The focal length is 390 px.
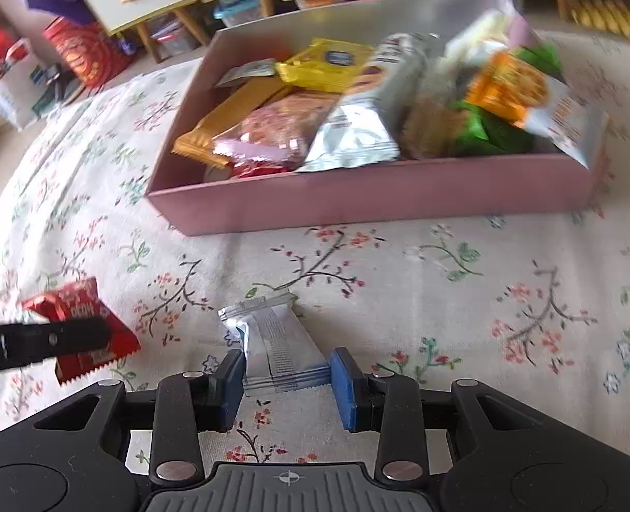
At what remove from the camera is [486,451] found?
0.192 feet

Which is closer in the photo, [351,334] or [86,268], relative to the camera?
[351,334]

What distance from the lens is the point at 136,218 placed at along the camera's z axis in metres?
0.259

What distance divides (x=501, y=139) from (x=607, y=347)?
11.2cm

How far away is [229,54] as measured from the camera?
0.985 feet

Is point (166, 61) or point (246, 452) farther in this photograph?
point (166, 61)

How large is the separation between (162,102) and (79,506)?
374 millimetres

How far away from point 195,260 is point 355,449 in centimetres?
14.2

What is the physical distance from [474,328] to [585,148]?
0.332ft

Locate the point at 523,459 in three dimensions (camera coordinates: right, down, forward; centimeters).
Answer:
(3.8, 3.6, 5.4)

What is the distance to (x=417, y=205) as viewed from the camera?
0.635 ft

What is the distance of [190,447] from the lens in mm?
62

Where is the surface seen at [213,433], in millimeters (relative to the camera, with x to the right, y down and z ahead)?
(-49, 87, 171)

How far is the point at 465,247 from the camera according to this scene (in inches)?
7.48

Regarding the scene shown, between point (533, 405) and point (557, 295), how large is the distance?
2.18 inches

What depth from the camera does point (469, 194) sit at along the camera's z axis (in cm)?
18.2

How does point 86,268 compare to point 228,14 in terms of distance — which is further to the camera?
point 228,14

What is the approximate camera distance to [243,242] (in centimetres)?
22.5

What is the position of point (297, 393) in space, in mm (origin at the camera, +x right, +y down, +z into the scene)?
(-8, 64, 173)

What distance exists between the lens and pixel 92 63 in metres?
1.166

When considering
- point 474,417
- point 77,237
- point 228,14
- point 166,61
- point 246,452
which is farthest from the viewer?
point 166,61

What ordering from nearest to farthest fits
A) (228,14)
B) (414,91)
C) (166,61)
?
(414,91), (228,14), (166,61)

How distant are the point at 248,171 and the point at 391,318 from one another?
4.37 inches
